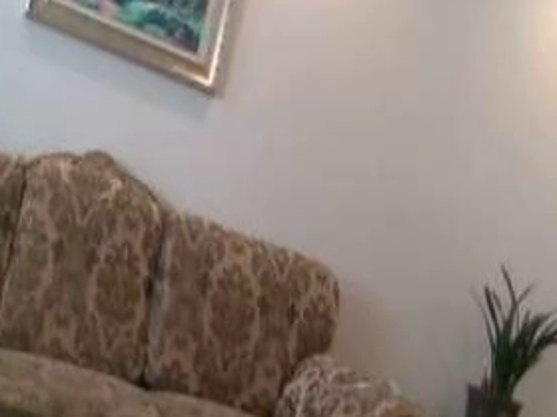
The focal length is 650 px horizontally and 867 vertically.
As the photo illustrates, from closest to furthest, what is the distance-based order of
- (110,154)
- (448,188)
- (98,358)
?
(98,358) → (110,154) → (448,188)

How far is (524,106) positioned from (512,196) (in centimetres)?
33.8

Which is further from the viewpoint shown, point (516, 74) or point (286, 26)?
point (516, 74)

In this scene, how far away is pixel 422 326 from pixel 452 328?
0.548ft

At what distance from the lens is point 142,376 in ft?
7.709

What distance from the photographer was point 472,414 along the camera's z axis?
3020 mm

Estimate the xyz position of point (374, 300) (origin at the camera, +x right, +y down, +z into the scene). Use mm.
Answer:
(444, 325, 3076)

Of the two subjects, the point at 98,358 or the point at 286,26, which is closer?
the point at 98,358

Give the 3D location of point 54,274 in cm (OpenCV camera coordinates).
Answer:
(-80.6, 17.6, 227.9)

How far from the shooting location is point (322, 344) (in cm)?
262.3

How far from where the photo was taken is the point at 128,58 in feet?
8.830

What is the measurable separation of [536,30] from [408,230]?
3.327 ft

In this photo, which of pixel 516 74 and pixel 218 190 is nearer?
pixel 218 190

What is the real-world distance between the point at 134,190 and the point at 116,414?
0.843m

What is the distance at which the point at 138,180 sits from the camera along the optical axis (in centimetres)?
261.3

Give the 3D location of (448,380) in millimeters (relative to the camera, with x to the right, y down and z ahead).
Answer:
(828, 634, 3210)

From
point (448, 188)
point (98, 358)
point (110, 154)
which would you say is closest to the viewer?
point (98, 358)

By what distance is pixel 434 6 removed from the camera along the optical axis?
318.0 centimetres

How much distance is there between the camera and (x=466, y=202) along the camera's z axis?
3243 millimetres

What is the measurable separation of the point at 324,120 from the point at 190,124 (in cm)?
61.6

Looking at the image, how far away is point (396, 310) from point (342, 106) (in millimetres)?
763

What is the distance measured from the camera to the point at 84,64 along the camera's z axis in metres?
2.633

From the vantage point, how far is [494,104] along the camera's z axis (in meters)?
3.297
